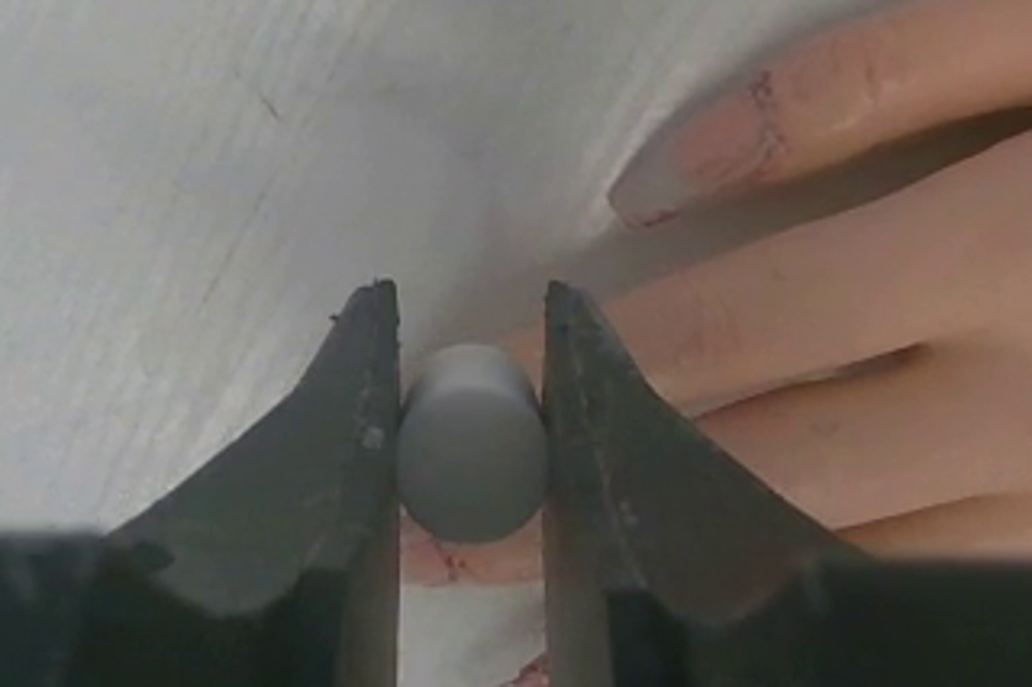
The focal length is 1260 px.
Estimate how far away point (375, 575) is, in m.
0.07
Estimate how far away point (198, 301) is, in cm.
17.8
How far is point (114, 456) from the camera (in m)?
0.18
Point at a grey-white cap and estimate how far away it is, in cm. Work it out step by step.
Pixel: (469, 459)
Endpoints: (472, 346), (472, 543)
Apparent size = 543 − 346 = 197 px
Actual size ≈ 1.9 cm
Distance from the camera = focal length × actual size ÷ apparent size = 1260 × 1.9 ÷ 197 = 12.2 cm
